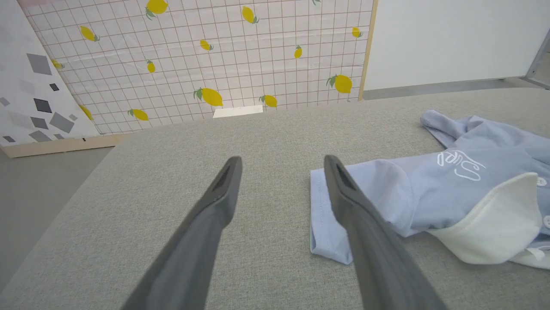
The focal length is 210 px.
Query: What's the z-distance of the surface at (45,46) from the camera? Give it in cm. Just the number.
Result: 73.4
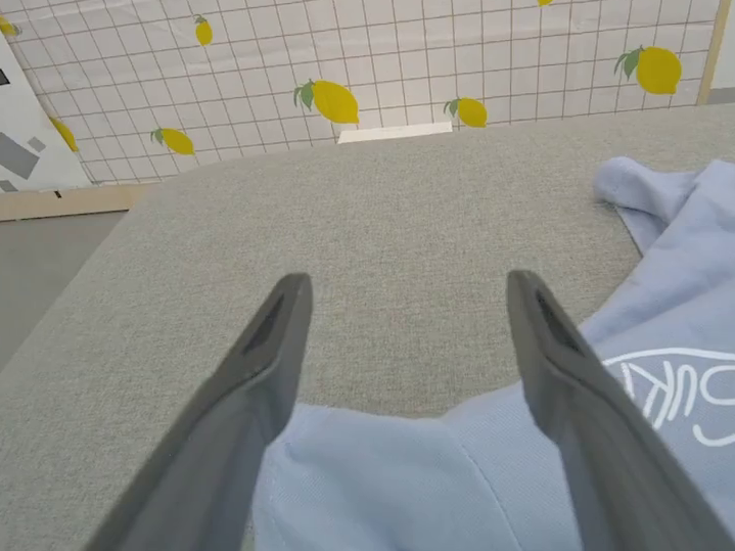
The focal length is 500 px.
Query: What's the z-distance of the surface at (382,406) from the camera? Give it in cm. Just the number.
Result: 23.1
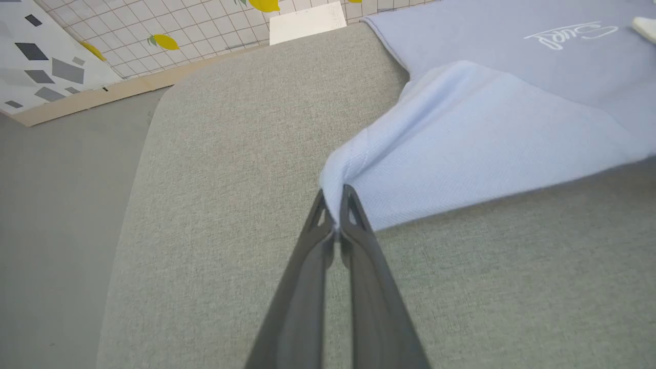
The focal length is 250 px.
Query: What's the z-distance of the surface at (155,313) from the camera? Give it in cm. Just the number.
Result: 19.9
